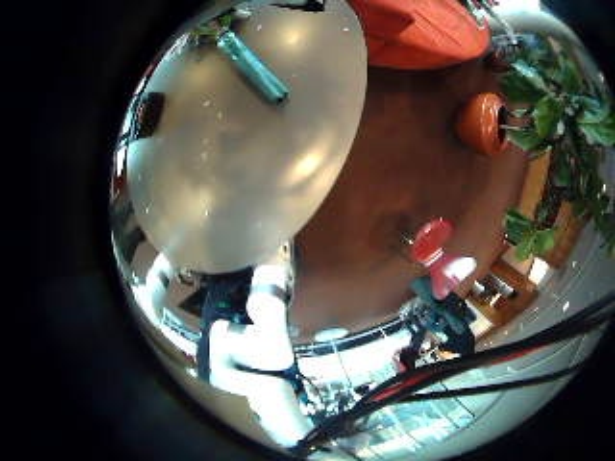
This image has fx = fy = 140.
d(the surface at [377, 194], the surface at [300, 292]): 1.325 metres
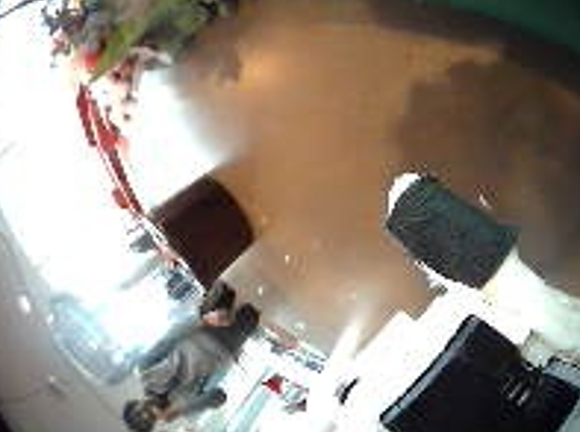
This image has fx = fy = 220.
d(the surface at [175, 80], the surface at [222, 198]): 0.148 metres
